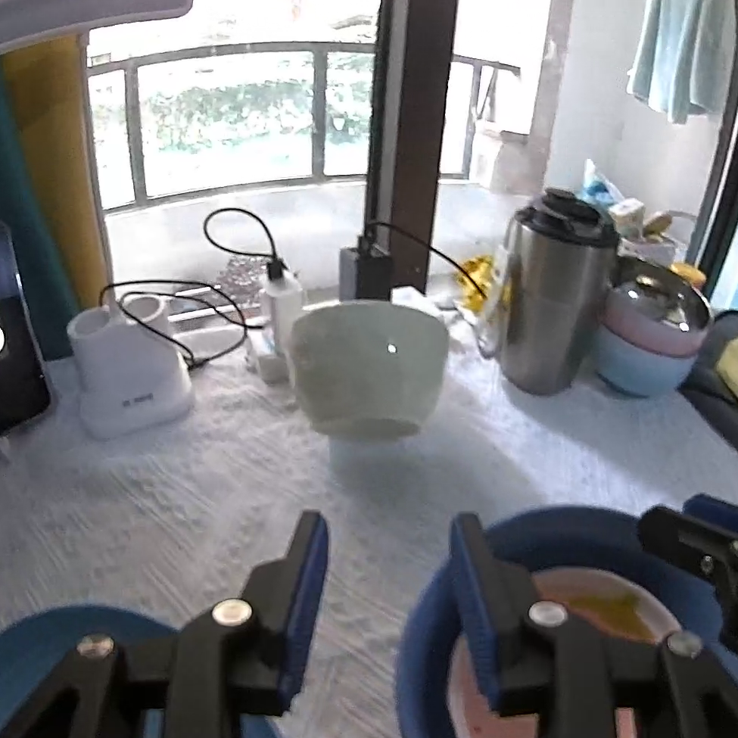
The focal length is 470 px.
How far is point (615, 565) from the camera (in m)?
0.204
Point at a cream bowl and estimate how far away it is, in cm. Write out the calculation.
Location: (369, 365)
Endpoints: (290, 370), (444, 370)
Span in pixels = 444 − 290 = 154 px
Real span ≈ 10.0 cm
Distance from the camera = focal length × real span ÷ span in pixels = 470 × 10.0 ÷ 154 = 30.5 cm
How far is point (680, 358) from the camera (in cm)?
34.3
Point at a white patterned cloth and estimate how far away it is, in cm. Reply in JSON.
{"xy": [158, 522], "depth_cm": 27.2}
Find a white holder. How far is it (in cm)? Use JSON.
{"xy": [137, 385], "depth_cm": 34.6}
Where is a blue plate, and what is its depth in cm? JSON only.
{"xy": [553, 536], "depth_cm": 20.6}
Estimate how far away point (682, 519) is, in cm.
13.8
